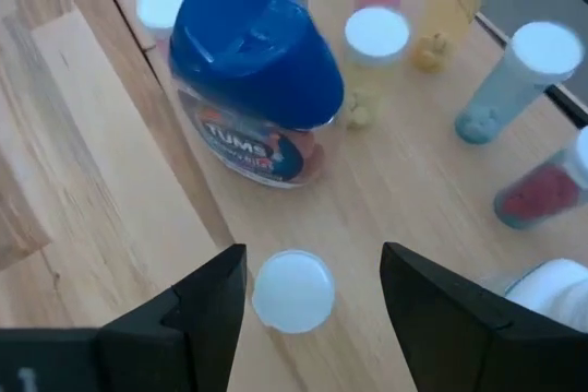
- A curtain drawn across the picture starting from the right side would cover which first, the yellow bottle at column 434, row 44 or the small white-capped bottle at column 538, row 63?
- The small white-capped bottle
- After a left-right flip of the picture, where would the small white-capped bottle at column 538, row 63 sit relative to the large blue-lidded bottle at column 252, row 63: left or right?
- Left
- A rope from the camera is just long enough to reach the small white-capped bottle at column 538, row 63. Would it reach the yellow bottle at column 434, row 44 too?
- No
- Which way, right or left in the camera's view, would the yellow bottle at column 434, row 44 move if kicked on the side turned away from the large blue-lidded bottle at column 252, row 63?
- Left
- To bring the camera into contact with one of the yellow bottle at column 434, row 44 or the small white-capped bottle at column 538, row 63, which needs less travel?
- The small white-capped bottle
